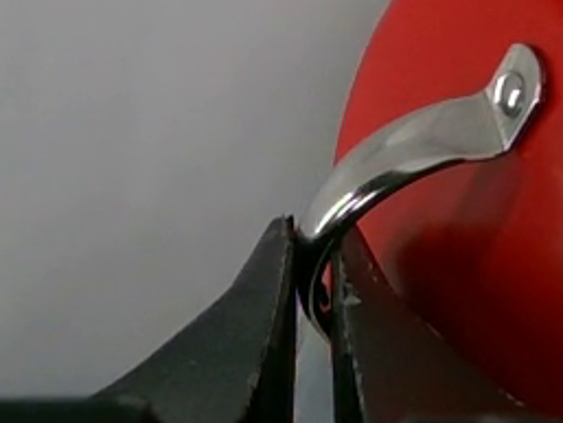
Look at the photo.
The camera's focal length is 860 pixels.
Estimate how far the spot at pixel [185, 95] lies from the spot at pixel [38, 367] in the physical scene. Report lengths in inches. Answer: Just about 12.2 in.
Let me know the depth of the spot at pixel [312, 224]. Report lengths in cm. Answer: It's 12.8 cm away.
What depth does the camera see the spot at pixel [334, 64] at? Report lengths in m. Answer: That's 0.593 m.
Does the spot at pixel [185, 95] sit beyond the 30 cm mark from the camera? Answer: Yes
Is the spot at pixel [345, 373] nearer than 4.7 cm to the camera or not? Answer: No
